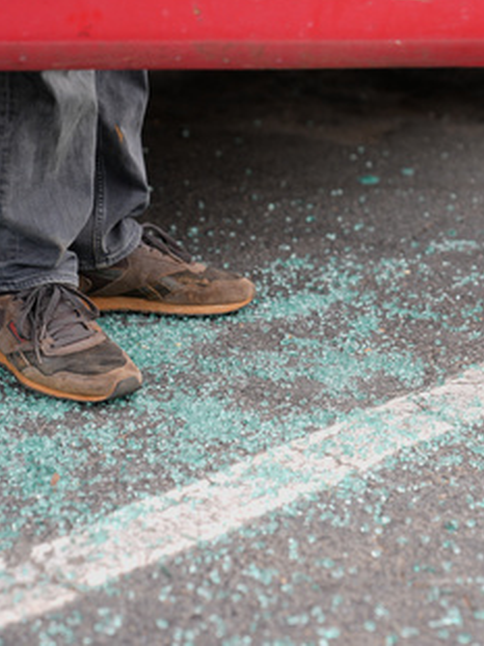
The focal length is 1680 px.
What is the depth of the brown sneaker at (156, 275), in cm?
251.0
